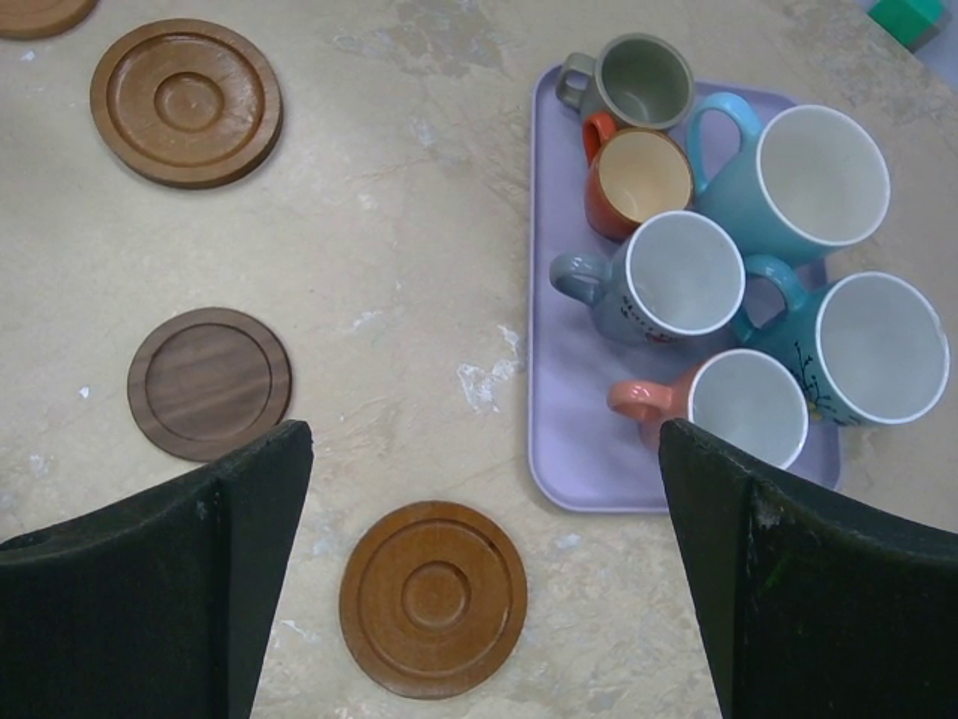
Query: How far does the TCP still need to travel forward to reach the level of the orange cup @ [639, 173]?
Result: 235 millimetres.
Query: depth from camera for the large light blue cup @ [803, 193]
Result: 361 millimetres.
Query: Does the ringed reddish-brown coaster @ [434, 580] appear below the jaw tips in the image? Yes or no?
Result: Yes.
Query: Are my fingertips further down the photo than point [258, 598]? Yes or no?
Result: No.
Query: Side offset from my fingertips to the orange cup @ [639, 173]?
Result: Right: 93 millimetres.
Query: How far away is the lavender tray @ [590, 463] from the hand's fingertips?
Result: 239 millimetres.
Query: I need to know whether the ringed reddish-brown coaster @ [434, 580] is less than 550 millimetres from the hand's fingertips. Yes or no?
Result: Yes.
